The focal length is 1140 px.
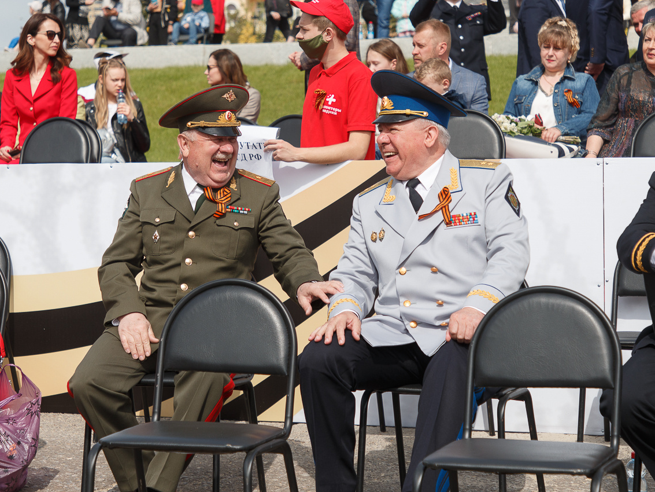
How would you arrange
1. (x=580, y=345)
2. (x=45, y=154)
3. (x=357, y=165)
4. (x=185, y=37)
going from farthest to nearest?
(x=185, y=37)
(x=45, y=154)
(x=357, y=165)
(x=580, y=345)

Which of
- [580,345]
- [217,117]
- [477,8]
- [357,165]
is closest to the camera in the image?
[580,345]

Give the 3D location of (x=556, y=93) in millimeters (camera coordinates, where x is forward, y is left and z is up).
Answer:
(7095, -1429, 951)

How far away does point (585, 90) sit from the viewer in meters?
7.13

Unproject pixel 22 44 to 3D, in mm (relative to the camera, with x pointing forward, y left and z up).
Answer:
(8077, 2172, 1436)

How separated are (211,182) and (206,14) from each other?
533 inches

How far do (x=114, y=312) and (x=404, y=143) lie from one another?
1372 millimetres

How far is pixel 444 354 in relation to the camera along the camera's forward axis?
409 cm

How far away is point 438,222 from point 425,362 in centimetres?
54

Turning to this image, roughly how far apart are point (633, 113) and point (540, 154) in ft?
2.86

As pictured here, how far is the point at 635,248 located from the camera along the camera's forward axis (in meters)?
4.18

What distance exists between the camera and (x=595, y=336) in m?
3.83

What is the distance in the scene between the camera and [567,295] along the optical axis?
3903 millimetres

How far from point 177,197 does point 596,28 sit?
490 cm

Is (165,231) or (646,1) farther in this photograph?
(646,1)

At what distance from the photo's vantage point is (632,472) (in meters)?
4.38

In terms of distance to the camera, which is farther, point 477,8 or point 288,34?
point 288,34

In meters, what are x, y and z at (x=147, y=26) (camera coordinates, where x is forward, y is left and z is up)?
(23.04, 3.66, 4.45)

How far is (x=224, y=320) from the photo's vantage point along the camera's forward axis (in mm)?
4239

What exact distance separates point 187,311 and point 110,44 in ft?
53.8

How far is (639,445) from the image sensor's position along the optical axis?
4.05 m

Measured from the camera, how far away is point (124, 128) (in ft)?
27.4
